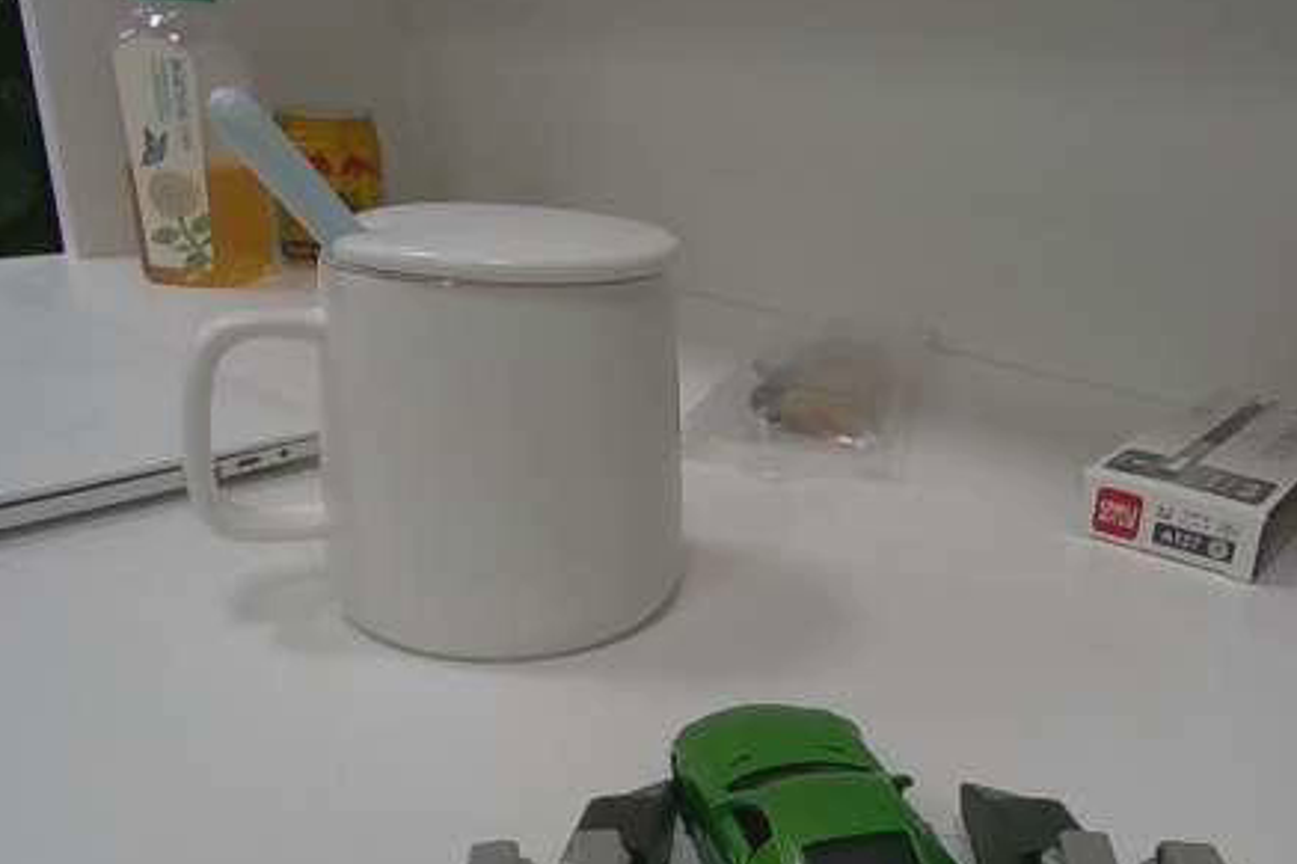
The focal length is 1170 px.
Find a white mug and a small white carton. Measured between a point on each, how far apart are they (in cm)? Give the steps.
White mug: pixel (500, 452), depth ≈ 26.1 cm
Small white carton: pixel (1218, 482), depth ≈ 36.3 cm
Offset in the image plane ≈ 20.1 cm
Depth offset = 36.3 - 26.1 = 10.2 cm
Total distance = √(offset in the image plane² + depth offset²) = √(20.1² + 10.2²) = 22.5 cm
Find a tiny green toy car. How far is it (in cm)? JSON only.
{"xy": [811, 838], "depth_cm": 18.4}
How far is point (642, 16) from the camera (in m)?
0.673
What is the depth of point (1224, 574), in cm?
35.3
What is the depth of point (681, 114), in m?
0.675
